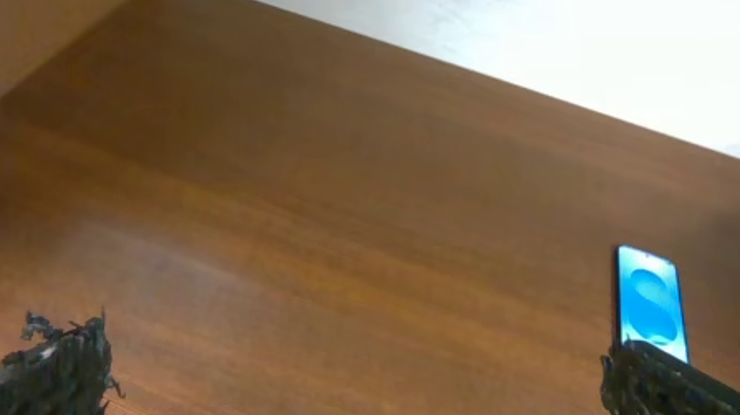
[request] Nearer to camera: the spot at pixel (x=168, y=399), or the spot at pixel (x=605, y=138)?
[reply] Going with the spot at pixel (x=168, y=399).
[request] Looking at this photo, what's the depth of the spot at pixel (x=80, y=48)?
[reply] The spot at pixel (x=80, y=48) sits about 0.734 meters away.
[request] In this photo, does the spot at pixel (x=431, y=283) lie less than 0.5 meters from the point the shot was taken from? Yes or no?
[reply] No.
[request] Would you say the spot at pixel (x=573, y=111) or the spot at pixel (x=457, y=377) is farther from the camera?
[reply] The spot at pixel (x=573, y=111).
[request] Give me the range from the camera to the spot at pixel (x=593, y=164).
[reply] The camera is 0.788 meters from the spot at pixel (x=593, y=164).
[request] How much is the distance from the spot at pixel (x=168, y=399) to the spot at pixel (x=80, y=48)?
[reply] approx 0.524 meters
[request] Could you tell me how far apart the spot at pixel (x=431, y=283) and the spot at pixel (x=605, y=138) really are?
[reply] Estimated: 0.432 meters.
